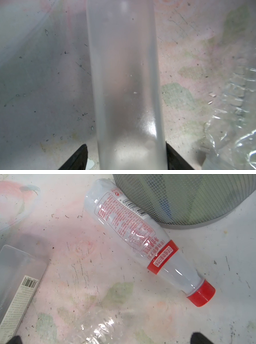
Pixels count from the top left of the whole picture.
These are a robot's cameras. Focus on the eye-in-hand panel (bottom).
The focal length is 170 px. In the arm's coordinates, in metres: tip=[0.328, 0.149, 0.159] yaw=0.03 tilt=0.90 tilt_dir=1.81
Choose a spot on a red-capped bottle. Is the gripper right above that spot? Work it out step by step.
Red-capped bottle: at (141, 235)
Going straight down, the gripper lands at: (131, 332)
Offset right in the picture ≈ 0.025 m
Offset up in the picture ≈ 0.105 m
Picture right, in the arm's axes = (cos(yaw), sin(yaw)) = (cos(0.03), sin(0.03)) = (1.000, 0.030)
Picture up, in the arm's axes = (-sin(yaw), cos(yaw)) = (-0.030, 1.000)
Move = offset right × picture right + offset up × picture up = 0.025 × (1.000, 0.030) + 0.105 × (-0.030, 1.000) = (0.022, 0.106) m
New position = tip + move = (0.328, 0.149) + (0.022, 0.106) = (0.350, 0.255) m
Length of the move = √(0.022² + 0.106²) = 0.108 m
Lined up (within 0.02 m)? 0.108 ≥ 0.02, so no
